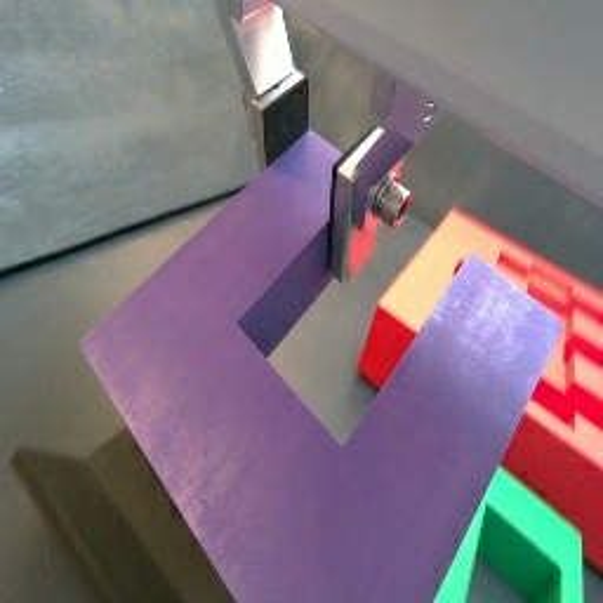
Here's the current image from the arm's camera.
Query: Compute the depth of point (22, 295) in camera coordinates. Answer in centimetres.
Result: 26.4 cm
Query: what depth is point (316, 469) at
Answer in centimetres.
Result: 8.8 cm
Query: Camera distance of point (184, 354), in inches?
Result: 4.0 in
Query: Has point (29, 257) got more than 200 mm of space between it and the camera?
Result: Yes
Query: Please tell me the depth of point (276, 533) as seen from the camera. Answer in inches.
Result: 3.2 in
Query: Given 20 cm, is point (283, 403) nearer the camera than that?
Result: Yes
